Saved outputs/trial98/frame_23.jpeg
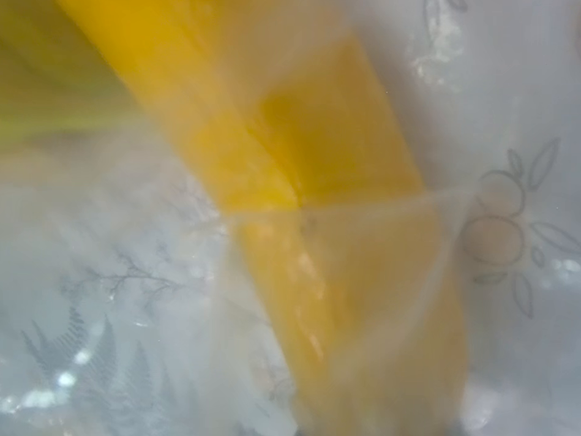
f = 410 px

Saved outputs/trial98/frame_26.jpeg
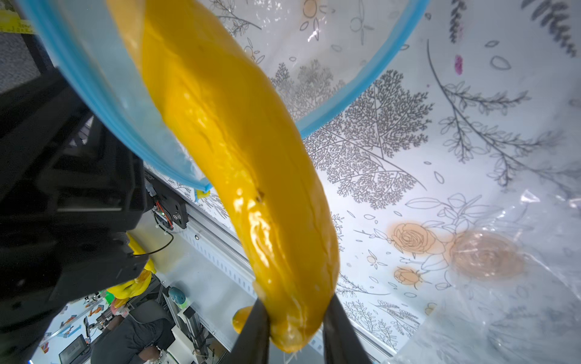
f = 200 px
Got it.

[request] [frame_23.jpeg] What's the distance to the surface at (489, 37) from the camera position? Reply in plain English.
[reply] Looking through the camera, the surface at (489, 37) is about 6.7 cm away.
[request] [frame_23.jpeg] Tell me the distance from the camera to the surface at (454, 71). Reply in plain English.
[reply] Looking through the camera, the surface at (454, 71) is about 7.3 cm away.
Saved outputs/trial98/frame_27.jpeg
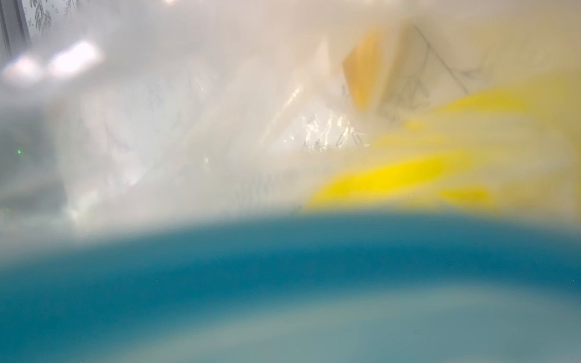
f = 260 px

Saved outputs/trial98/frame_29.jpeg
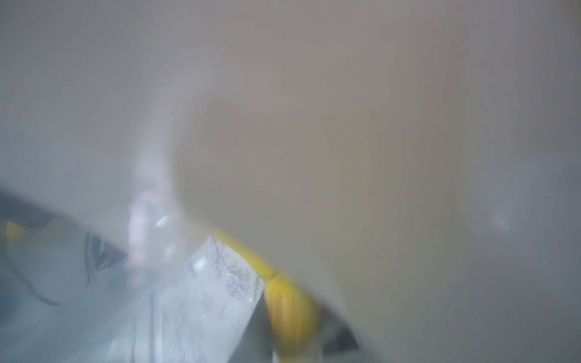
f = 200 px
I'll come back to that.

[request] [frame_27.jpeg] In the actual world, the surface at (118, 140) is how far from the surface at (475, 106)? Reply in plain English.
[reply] A straight line from the surface at (118, 140) to the surface at (475, 106) would be 22.5 cm long.
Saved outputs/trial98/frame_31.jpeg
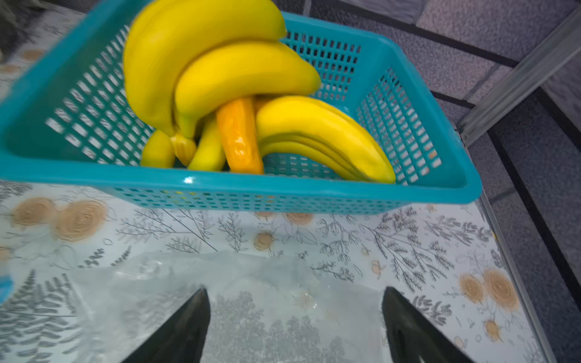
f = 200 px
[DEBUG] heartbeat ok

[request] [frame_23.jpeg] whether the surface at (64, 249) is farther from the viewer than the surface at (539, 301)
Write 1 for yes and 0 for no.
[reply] 1
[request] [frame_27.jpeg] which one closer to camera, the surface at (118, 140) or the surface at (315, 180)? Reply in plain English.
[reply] Of the surface at (118, 140) and the surface at (315, 180), the shallower in depth is the surface at (315, 180).
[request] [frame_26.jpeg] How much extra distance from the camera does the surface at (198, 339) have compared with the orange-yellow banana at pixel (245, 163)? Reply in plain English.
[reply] From the camera, the surface at (198, 339) is more distant than the orange-yellow banana at pixel (245, 163) by 68.3 cm.
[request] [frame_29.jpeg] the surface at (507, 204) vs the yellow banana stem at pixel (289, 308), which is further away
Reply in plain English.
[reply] Of the surface at (507, 204) and the yellow banana stem at pixel (289, 308), the more remote from the camera is the surface at (507, 204).
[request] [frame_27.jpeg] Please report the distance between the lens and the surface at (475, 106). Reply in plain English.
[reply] The scene depth at the surface at (475, 106) is 10.6 cm.
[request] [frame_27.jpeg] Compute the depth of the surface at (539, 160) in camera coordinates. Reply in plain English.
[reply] The surface at (539, 160) is at a depth of 9.6 cm.
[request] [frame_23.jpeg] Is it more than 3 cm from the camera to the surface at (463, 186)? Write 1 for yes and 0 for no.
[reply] 1
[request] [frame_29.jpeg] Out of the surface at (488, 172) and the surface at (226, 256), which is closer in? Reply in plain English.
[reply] From the camera's viewpoint, the closer of the surface at (488, 172) and the surface at (226, 256) is the surface at (488, 172).
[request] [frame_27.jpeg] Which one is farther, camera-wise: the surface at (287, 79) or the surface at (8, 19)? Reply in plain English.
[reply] As for the surface at (287, 79) and the surface at (8, 19), the farther away is the surface at (8, 19).
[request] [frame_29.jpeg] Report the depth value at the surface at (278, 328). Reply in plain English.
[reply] The camera sees the surface at (278, 328) at a depth of 7.1 cm.
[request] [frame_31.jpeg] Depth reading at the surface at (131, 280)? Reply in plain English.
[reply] The surface at (131, 280) has a depth from the camera of 17.8 cm.
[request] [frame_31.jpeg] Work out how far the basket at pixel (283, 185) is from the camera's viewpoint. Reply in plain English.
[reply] The camera is separated from the basket at pixel (283, 185) by 13.6 cm.
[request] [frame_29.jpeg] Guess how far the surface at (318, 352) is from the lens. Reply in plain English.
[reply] From the lens, the surface at (318, 352) is about 6.3 cm away.
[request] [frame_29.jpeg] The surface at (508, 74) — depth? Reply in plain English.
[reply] The surface at (508, 74) lies at roughly 11.8 cm from the camera.
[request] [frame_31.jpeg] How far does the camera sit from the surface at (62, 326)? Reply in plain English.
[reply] The surface at (62, 326) has a depth from the camera of 15.5 cm.
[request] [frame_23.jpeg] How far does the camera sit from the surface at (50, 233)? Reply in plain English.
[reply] The picture puts the surface at (50, 233) at a depth of 18.3 cm.
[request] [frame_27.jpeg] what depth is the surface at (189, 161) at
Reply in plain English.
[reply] The distance between the lens and the surface at (189, 161) is 16.8 cm.
